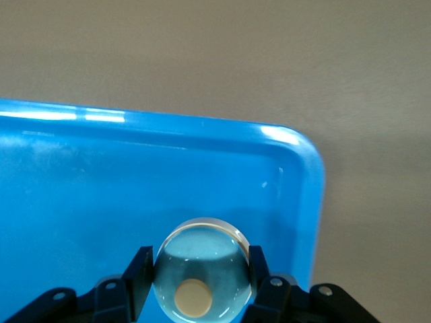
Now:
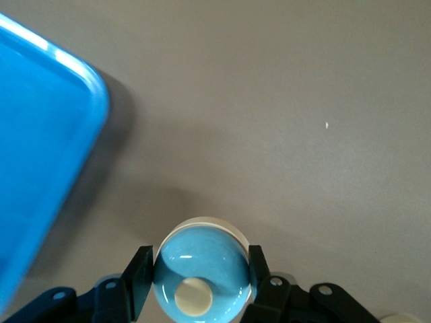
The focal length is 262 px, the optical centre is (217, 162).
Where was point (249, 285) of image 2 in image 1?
moved
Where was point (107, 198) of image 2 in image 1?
[332, 260]
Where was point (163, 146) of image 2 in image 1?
[373, 178]
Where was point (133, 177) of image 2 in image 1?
[352, 225]
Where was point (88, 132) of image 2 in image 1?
[316, 201]
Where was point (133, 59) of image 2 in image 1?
[304, 100]
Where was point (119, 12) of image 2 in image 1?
[269, 56]
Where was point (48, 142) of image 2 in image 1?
[248, 228]
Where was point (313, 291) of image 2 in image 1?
on the gripper
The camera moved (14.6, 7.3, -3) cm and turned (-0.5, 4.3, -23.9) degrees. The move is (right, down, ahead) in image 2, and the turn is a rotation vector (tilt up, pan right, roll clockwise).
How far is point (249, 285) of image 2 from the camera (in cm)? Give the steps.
In image 1: it moved, so can't triangulate
Depth ≈ 14.6 cm
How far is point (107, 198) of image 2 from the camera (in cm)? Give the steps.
In image 1: (332, 260)
Lens distortion: small
With the camera's turn undone = (332, 260) rotated by (0.5, -4.3, 23.9) degrees = (262, 288)
Disparity in x = 262 − 107 = 155 px
Pixels from centre = 262 − 217 = 45 px
Depth = (focal length × move right − pixels from centre × move ahead) ÷ disparity = (262 × 14.6 − 45 × (-3)) ÷ 155 = (3825.2 − (-135)) ÷ 155 = 3960.2 ÷ 155 = 25.5 cm
